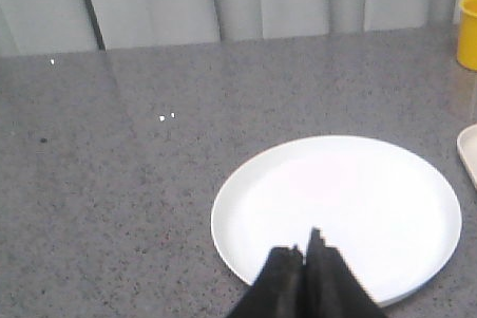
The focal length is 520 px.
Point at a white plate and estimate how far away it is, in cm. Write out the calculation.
Pixel: (377, 200)
Endpoints: (217, 196), (459, 235)
Span in pixels = √((459 − 217)² + (235 − 196)²) = 245 px
Physical span ≈ 18.6 cm
Distance from the camera = focal length × physical span / span in pixels = 520 × 18.6 / 245 = 39.5 cm
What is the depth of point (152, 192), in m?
0.45
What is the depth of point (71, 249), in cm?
40.0
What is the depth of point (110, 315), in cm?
34.9
